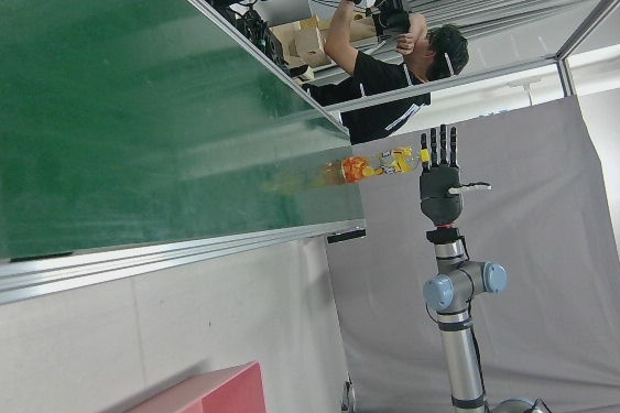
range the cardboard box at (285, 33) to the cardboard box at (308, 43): 11 cm.
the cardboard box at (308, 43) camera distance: 199 cm.
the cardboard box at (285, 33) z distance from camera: 202 cm.
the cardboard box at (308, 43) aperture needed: 11 cm.
